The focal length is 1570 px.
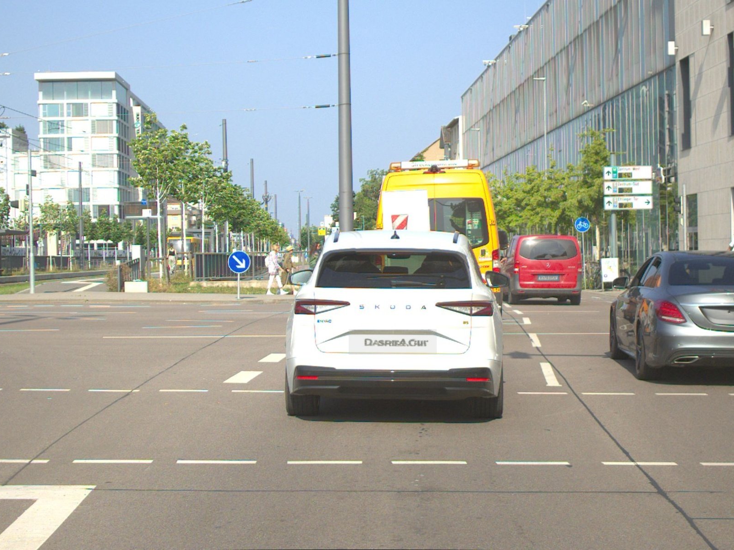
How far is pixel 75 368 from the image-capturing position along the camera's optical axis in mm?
18178

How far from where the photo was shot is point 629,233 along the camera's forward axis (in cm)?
7981

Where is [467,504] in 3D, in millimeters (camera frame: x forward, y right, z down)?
(9205, 585, 1335)

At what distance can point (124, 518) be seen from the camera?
345 inches

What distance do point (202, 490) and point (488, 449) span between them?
105 inches

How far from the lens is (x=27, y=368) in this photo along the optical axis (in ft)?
59.9

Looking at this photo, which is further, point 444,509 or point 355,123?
point 355,123

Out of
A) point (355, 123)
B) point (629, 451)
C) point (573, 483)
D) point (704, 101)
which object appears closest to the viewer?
point (573, 483)

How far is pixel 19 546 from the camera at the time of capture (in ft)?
26.1

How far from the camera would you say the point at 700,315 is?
15.7 m

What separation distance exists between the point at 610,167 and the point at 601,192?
1.35 m

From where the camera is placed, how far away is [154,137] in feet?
178

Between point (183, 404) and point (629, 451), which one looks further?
point (183, 404)

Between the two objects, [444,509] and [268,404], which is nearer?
[444,509]

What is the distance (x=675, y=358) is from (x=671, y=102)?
180ft

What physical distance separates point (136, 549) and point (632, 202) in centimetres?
5266

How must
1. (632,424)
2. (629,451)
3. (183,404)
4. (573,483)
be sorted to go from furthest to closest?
(183,404)
(632,424)
(629,451)
(573,483)

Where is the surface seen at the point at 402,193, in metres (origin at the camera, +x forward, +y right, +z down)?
(23.24, 0.53, -1.20)

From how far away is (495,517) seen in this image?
888 cm

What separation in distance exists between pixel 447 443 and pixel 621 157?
178 feet

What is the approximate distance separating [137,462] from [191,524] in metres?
2.38

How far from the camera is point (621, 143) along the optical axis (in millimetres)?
64509

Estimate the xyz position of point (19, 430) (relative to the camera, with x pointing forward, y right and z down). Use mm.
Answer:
(12604, -2794, 1242)
